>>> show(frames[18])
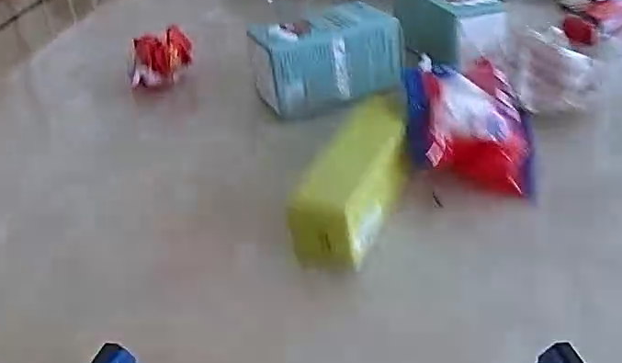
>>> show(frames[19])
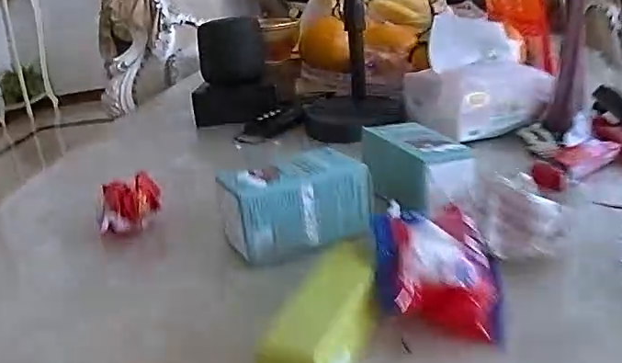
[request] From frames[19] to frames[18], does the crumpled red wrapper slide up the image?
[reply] yes
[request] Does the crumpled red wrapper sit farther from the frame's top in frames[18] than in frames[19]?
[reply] no
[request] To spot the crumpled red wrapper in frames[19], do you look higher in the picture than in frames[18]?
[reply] no
